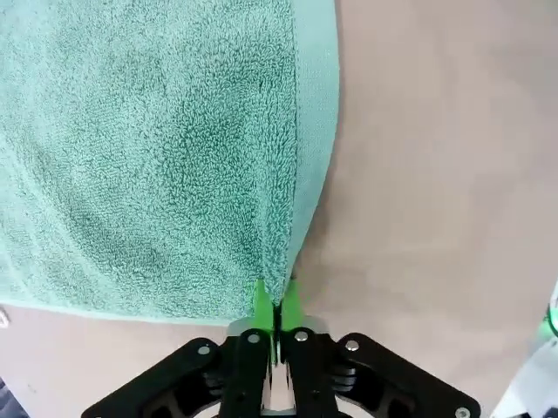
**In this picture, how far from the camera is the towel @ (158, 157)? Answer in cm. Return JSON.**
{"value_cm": 13.9}

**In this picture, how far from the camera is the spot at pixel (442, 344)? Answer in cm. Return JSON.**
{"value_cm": 16.0}

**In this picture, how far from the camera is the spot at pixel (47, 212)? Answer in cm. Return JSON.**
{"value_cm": 15.6}

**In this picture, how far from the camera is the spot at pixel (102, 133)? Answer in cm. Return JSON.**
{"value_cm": 13.8}

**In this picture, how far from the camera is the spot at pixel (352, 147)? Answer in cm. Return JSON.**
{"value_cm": 12.9}

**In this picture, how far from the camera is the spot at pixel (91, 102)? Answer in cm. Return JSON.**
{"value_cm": 13.3}

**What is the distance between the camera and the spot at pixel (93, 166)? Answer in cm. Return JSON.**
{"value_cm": 14.5}

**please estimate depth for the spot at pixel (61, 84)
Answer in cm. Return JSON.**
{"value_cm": 13.0}

